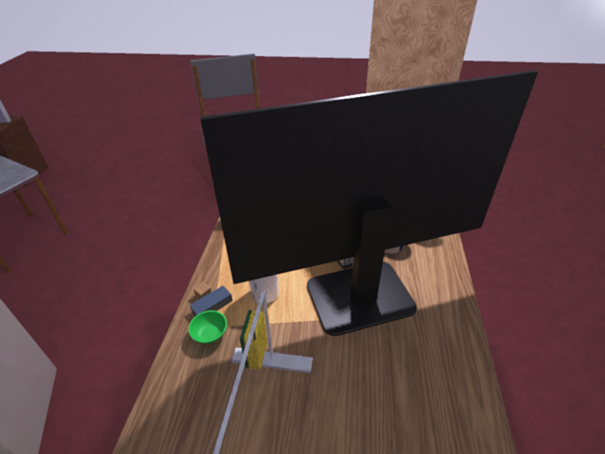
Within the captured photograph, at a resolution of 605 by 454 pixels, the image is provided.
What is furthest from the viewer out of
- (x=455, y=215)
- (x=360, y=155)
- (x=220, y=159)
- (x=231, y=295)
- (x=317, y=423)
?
(x=231, y=295)

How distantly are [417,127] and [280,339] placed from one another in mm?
501

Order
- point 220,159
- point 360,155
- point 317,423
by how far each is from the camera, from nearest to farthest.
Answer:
point 220,159, point 360,155, point 317,423

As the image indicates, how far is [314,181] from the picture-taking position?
26.16 inches

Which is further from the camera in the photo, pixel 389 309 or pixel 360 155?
pixel 389 309

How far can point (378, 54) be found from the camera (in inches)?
79.65

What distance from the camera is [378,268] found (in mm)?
821

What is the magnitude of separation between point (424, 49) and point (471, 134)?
1508mm

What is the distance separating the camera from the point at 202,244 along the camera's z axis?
245.2 centimetres

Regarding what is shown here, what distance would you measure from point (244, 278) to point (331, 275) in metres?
0.265

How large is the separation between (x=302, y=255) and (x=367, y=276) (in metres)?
0.156

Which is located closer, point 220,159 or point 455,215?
point 220,159

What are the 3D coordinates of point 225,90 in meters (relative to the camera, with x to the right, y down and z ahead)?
(-0.523, -0.930, 2.684)

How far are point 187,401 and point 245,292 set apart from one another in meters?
0.273

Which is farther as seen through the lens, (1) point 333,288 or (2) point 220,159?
(1) point 333,288

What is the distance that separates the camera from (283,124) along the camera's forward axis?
1.911 feet

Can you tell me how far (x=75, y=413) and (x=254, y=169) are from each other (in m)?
1.635

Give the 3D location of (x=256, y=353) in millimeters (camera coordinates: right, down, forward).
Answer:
(-75, 207, 645)

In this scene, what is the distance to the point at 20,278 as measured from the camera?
7.426ft

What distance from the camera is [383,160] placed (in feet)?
2.226

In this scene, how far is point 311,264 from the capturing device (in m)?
0.793

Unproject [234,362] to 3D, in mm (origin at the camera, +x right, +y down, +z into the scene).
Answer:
(-136, 271, 790)

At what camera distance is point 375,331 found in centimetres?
84.6
